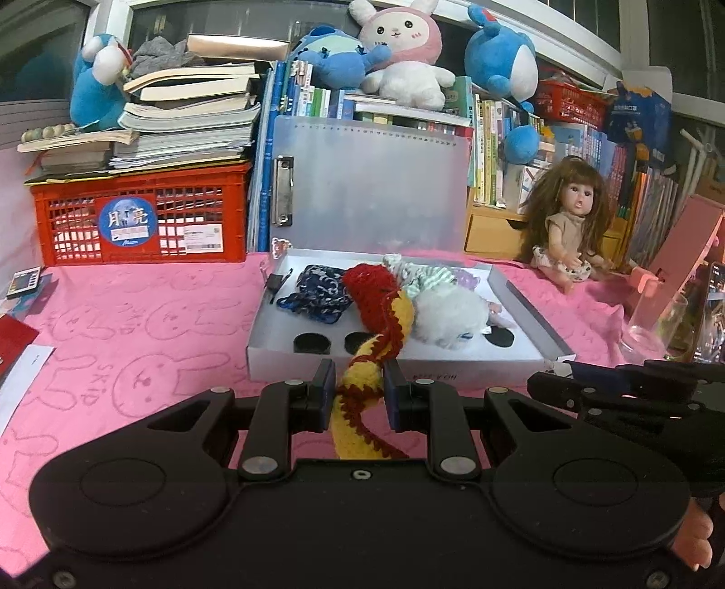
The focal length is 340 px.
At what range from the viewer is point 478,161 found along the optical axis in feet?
2.016

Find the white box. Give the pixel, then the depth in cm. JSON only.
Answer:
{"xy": [453, 369], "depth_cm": 26.7}

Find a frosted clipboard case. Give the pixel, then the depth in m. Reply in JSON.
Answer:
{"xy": [376, 190], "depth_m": 0.513}

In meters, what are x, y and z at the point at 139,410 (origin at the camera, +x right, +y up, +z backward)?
(-0.172, -0.097, -0.209)

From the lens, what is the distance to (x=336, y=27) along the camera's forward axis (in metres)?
0.580

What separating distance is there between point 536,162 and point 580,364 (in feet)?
1.768

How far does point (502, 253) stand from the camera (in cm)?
63.0

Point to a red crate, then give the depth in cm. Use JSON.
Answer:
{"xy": [141, 218], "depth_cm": 42.4}

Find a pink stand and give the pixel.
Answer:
[684, 245]

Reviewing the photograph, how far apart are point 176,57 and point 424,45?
17.12 inches

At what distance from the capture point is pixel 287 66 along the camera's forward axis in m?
0.402

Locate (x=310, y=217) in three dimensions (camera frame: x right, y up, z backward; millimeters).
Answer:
(-75, 101, -490)

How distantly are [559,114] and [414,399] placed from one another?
0.792 m

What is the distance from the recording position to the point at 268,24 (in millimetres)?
576

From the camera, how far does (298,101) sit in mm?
438

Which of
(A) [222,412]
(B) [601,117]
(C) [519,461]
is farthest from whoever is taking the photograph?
(B) [601,117]

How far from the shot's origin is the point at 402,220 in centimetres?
54.1

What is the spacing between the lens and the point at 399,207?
532 millimetres

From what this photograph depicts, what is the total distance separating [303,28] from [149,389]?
2.467ft

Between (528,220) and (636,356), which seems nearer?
(636,356)

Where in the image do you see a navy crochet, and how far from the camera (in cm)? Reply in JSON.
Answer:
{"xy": [317, 290], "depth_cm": 36.5}

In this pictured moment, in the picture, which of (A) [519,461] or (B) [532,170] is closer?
(A) [519,461]
